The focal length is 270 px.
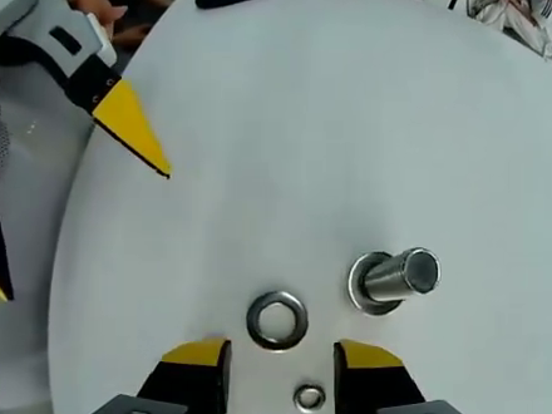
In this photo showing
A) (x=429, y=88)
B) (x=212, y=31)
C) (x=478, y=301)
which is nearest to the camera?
(x=478, y=301)

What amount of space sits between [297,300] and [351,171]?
9.2 centimetres

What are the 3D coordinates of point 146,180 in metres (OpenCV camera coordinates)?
(-0.096, -0.021, 0.181)

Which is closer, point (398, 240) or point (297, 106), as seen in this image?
point (398, 240)

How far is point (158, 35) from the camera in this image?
0.259 metres

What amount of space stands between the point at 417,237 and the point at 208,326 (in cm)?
14.2

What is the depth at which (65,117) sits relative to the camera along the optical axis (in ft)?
0.606

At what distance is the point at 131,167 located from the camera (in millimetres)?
186

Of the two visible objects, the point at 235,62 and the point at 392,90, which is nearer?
the point at 392,90

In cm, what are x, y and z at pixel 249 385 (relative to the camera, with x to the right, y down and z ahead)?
(-1.5, 10.3, 12.8)

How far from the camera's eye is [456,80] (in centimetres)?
21.0

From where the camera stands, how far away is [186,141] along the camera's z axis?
0.625 ft

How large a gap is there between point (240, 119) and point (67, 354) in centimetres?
23.2

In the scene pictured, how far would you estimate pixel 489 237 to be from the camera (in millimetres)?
152

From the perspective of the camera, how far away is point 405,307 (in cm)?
14.0

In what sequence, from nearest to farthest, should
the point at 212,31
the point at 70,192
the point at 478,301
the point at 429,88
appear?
1. the point at 478,301
2. the point at 70,192
3. the point at 429,88
4. the point at 212,31

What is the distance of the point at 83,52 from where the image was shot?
0.266ft

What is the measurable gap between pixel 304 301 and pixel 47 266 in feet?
0.716

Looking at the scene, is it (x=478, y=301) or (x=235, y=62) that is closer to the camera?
(x=478, y=301)

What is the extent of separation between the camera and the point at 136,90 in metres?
0.220

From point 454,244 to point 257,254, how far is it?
13.4 cm

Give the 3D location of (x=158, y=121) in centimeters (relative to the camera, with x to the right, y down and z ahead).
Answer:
(-9.8, -7.4, 20.1)

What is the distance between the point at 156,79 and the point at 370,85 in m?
0.201
